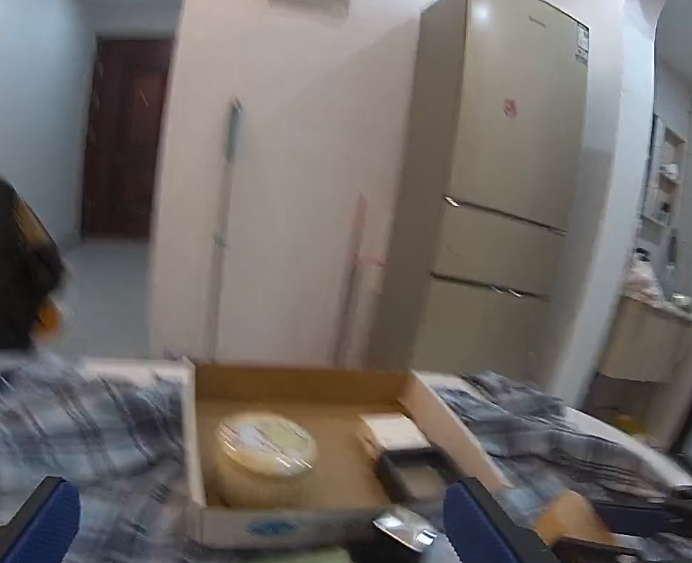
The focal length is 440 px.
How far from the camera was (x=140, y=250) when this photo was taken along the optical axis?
3.802 meters

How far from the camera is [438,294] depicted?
1.426 m

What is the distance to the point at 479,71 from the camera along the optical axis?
125.4 centimetres

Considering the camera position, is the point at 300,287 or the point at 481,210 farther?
the point at 300,287

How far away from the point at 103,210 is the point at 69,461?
13.933ft

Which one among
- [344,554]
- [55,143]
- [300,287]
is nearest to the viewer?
[344,554]

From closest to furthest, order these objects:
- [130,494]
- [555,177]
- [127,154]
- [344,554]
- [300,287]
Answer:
[344,554] → [130,494] → [555,177] → [300,287] → [127,154]

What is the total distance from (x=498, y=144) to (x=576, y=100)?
0.405m

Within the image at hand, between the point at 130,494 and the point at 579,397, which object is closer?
the point at 130,494

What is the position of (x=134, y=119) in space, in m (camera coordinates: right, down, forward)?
(-1.915, -1.626, 3.680)

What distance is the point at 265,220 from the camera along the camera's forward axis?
67.13 inches

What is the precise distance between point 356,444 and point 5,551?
0.351 metres

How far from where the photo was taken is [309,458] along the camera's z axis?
27.7cm

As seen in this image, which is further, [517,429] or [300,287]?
[300,287]

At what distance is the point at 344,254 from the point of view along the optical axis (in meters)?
1.814

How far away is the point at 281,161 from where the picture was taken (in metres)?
1.666

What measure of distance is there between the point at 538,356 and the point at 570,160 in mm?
884

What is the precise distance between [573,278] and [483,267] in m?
0.584

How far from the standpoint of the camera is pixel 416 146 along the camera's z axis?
162.2 centimetres

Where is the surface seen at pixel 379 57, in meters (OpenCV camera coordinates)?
(0.171, -0.914, 1.643)

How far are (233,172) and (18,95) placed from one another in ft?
6.514

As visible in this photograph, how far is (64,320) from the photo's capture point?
6.839 feet

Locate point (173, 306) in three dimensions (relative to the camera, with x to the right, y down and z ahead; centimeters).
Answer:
(-70.0, 9.4, 170.1)
